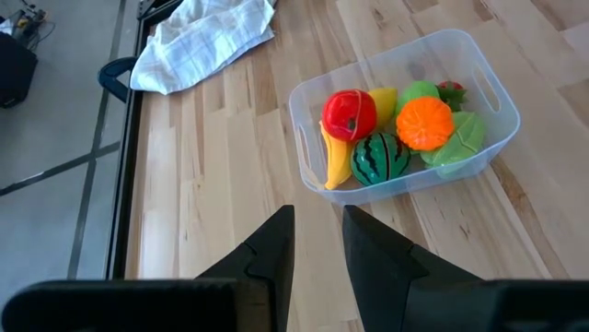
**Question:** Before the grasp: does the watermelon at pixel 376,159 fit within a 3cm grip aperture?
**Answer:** nope

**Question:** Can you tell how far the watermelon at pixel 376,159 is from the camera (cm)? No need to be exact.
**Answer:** It's about 31cm away.

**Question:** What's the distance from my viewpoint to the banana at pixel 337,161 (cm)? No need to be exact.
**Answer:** Somewhere near 34cm.

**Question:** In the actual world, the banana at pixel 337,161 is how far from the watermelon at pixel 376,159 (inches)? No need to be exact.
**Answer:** Close to 2in.

